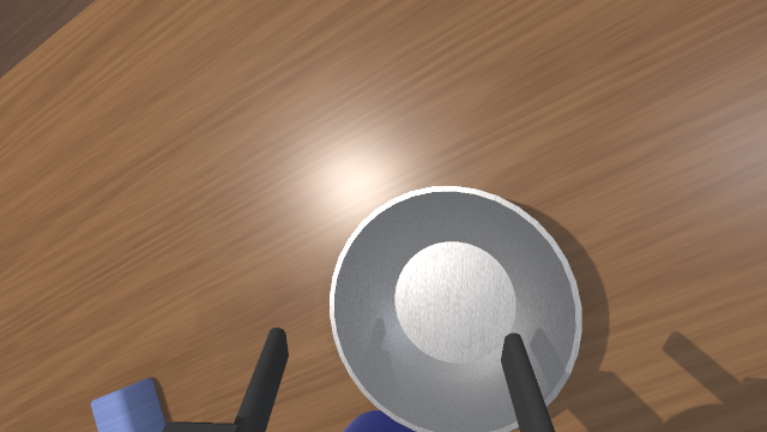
how far to the plug at (130,409) from gripper tips in each direction
left by 19.4 cm; down by 18.0 cm; forward by 11.4 cm
Must the end effector translate rightward to align with the surface at (556,256)?
yep
Based on this wrist cam shot, is the bowl at (452,309) left of where the TCP is now?
nope
